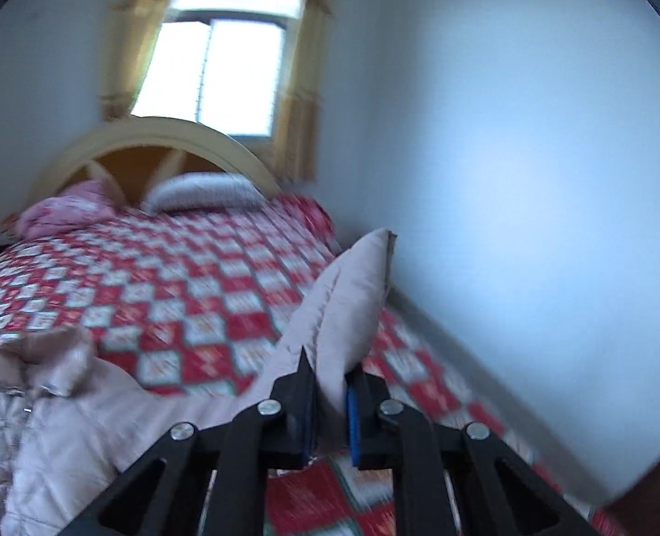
What is the distance between the camera and the spot at pixel 456,281?
(1) 213 centimeters
(2) 138 centimeters
Answer:
2
From where this photo was taken, how far away is the spot at pixel 243,164?
(1) 84 centimeters
(2) 316 centimeters
(3) 43 centimeters
(4) 163 centimeters
Answer:
4
Straight-line distance, the spot at pixel 567,318 to the spot at pixel 456,281?
(1) 120 centimeters
(2) 64 centimeters
(3) 35 centimeters
Answer:
2
